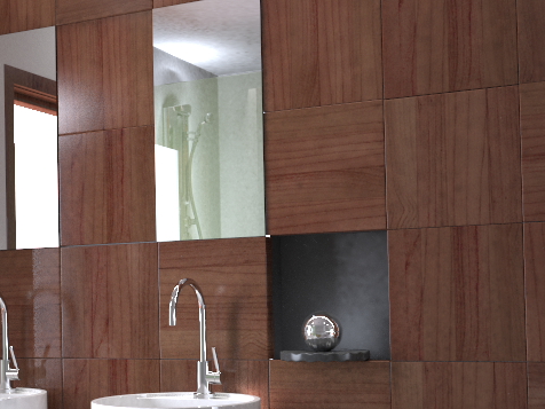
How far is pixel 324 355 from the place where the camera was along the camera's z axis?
243 cm

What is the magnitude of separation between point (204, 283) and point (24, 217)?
609mm

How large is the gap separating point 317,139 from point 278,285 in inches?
15.9

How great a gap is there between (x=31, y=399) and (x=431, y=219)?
3.68ft

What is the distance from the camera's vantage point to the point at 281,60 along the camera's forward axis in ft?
8.70

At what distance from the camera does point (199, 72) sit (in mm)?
2727

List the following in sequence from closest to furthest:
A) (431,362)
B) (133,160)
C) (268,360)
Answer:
(431,362) → (268,360) → (133,160)

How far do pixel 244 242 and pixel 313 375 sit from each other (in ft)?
1.27

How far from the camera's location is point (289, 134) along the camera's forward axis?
8.61ft

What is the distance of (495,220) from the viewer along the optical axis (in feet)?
7.92

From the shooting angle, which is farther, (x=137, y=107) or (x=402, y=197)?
(x=137, y=107)

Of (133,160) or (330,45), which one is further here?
(133,160)

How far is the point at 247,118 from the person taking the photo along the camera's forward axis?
2664mm

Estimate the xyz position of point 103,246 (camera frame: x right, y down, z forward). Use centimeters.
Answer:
(-47, 12, 280)

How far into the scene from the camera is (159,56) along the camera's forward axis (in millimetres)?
2777

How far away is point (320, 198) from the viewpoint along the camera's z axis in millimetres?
2579

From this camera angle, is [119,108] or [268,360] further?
[119,108]

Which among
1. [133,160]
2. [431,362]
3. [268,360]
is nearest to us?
[431,362]

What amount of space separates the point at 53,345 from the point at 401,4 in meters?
1.32

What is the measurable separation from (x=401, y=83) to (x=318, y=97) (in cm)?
21

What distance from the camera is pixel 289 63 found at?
8.67 feet

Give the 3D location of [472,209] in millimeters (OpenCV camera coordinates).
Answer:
(464, 13, 2436)

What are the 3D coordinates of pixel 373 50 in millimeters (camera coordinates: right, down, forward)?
(245, -374, 2561)
